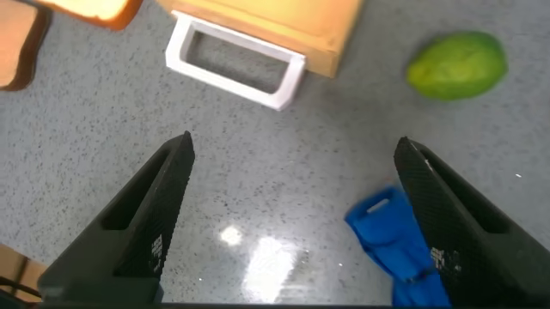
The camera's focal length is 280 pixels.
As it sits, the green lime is 2.3 in tall.
